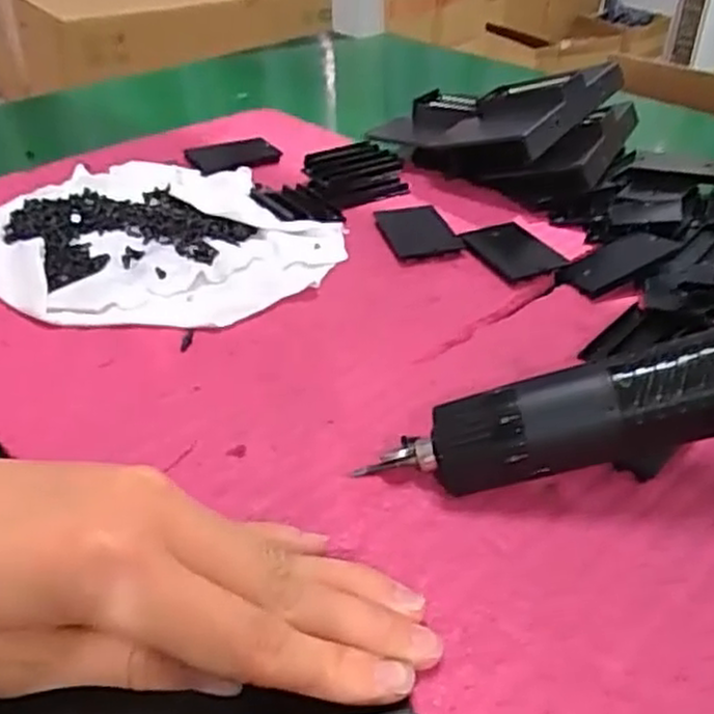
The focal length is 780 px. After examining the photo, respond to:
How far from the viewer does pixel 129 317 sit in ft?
1.203

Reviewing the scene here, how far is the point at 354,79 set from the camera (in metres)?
0.853

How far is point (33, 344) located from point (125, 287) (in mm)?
50

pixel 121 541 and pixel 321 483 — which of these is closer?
pixel 121 541

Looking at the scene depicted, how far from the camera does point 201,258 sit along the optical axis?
0.408m

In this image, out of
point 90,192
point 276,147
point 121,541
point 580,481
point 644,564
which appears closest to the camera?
point 121,541

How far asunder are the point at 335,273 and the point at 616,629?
232 mm

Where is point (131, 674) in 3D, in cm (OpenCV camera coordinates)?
(-5.8, 8.2, 20.0)

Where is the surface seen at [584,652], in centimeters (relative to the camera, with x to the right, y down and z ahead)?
(6.7, 8.6, 21.9)

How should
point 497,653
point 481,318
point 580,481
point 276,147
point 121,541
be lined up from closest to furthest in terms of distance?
point 121,541
point 497,653
point 580,481
point 481,318
point 276,147

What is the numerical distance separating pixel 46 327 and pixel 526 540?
23.6 centimetres

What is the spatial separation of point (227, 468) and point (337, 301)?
120 mm

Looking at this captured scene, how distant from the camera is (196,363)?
340mm

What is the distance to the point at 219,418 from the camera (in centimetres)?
30.9

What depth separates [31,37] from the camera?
5.000 ft

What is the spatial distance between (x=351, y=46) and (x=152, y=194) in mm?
427

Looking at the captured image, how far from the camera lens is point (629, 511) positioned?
263 mm

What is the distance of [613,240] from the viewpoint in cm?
41.3

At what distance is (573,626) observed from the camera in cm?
22.7

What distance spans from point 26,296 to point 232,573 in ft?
0.750

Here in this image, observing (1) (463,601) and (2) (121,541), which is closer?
(2) (121,541)

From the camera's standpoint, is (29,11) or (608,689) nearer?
(608,689)

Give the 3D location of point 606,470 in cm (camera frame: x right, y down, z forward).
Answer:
(9.2, 4.2, 27.9)
